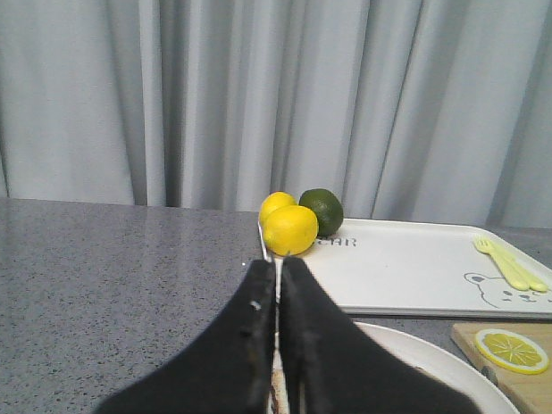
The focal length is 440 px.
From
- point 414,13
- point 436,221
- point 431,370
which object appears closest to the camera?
point 431,370

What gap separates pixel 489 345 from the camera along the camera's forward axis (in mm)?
393

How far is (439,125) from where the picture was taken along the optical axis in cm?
78.1

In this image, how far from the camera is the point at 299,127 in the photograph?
2.440 feet

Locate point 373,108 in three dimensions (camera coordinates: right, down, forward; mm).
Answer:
(163, -164, 722)

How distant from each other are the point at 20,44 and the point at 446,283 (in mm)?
696

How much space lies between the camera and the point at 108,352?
374 mm

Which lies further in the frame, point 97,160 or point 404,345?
point 97,160

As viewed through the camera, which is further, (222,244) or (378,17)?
(378,17)

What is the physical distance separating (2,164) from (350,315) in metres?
0.60

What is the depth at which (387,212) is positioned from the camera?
0.79 meters

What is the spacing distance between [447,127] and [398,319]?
0.45 metres

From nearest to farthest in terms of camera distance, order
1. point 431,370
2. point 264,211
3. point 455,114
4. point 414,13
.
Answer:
point 431,370
point 264,211
point 414,13
point 455,114

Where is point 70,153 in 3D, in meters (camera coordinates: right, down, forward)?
(-0.329, -0.085, 0.702)

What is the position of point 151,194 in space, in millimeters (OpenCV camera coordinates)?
(-211, -21, 742)

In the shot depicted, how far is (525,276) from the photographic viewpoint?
1.883ft

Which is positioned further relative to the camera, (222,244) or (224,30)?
(224,30)

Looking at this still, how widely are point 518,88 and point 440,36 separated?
16.7 centimetres

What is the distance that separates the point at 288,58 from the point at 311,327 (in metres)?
0.68

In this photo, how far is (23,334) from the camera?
1.276ft

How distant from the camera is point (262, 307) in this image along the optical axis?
94 millimetres

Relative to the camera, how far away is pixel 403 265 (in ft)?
1.93

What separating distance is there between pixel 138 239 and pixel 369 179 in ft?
1.29
